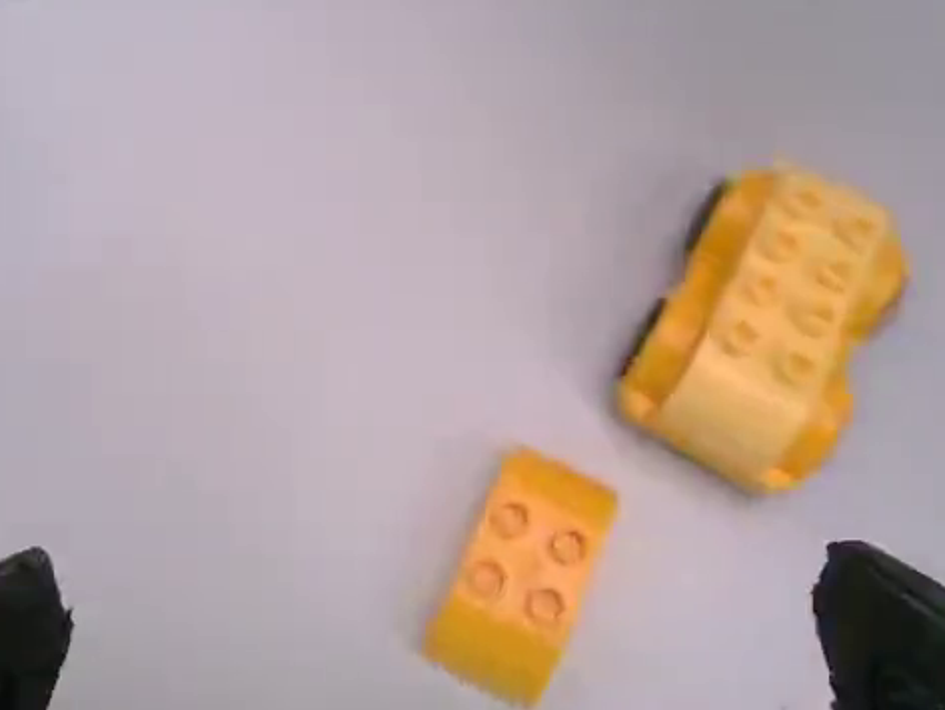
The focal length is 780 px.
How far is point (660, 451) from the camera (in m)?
0.234
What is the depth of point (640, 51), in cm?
29.3
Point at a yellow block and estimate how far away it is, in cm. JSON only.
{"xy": [498, 633], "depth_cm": 19.4}
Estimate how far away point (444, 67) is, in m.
0.289
